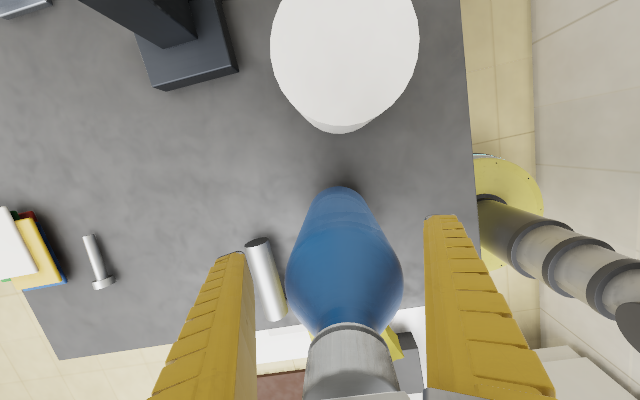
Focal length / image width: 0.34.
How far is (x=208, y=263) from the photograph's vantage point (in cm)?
31.2

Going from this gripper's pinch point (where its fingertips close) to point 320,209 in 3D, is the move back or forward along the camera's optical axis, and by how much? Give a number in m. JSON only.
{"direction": "forward", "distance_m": 0.023}

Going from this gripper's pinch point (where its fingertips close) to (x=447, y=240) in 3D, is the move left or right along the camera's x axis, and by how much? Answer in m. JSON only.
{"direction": "right", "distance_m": 0.051}

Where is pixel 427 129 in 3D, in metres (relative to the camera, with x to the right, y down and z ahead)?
(0.119, -0.078, 0.261)

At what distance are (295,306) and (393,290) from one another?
52mm

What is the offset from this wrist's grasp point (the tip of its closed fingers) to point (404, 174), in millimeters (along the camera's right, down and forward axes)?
(88, -66, 108)

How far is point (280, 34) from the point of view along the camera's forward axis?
0.521ft

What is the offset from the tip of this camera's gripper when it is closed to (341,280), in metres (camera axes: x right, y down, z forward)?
(0.000, 0.002, -0.054)

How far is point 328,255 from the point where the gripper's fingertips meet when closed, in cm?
4.5

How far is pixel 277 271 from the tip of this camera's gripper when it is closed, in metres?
0.156

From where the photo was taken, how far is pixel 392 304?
4.67 inches

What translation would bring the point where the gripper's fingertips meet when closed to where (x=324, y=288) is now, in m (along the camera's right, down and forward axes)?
(-0.008, 0.005, -0.054)

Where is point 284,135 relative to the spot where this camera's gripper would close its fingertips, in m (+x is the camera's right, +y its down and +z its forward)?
(-0.051, -0.110, 0.106)

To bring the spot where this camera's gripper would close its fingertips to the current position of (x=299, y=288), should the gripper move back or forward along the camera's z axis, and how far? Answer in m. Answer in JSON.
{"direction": "back", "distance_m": 0.043}

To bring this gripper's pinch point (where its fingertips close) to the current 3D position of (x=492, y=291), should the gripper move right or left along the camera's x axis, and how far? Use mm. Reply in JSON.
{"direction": "right", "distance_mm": 45}

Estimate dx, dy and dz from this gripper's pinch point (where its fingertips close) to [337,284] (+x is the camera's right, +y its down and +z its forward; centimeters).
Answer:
(-0.2, 0.3, -5.5)

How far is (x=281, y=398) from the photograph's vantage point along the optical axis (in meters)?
1.409

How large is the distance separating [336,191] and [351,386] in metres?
0.184

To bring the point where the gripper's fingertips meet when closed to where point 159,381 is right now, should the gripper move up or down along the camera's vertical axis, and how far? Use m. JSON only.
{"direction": "down", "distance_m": 0.017}

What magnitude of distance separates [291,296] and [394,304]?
0.179 feet
